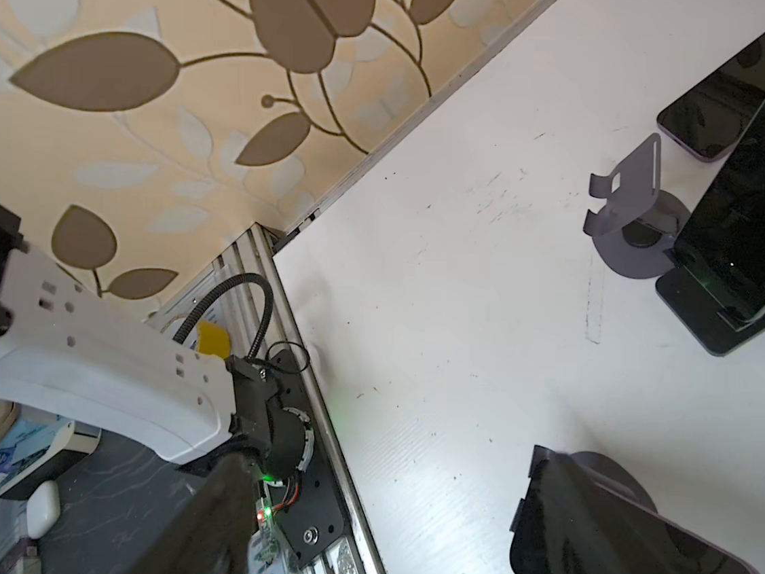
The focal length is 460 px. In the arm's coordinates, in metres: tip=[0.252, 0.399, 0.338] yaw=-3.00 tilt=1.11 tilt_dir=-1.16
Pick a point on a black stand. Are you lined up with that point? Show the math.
Black stand: at (691, 302)
Where the gripper would land, going straight down: (602, 527)
Gap right in the image ≈ 0.099 m
Gap up in the image ≈ 0.142 m
Image right, in the arm's axes = (cos(yaw), sin(yaw)) = (cos(-3.00), sin(-3.00)) = (-0.990, -0.141)
Image up, in the arm's axes = (-sin(yaw), cos(yaw)) = (0.141, -0.990)
Move = gap right * image right + gap up * image up = 0.099 * (-0.990, -0.141) + 0.142 * (0.141, -0.990) = (-0.078, -0.155) m
Goal = tip + move = (0.252, 0.399) + (-0.078, -0.155) = (0.174, 0.244) m
Length of the move = sqrt((-0.078)^2 + (-0.155)^2) = 0.174 m
Lined up (within 0.02 m)? 0.174 >= 0.02, so no
